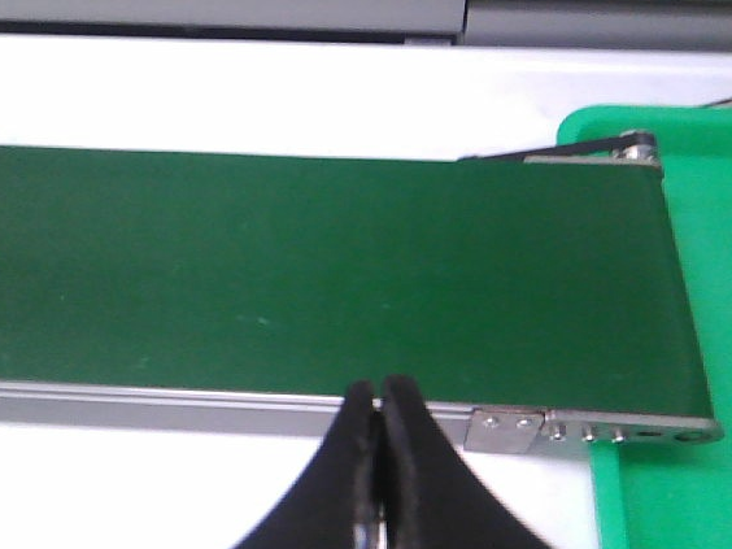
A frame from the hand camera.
What's the camera's distance to the surface at (44,36)? Use cm. -> 52.9
between the surface at (88,534) and the surface at (471,480) which is further from camera -> surface at (88,534)
Estimate how far the surface at (44,18) lies from the surface at (391,100) in the physical scene. Use cm. -> 29.8
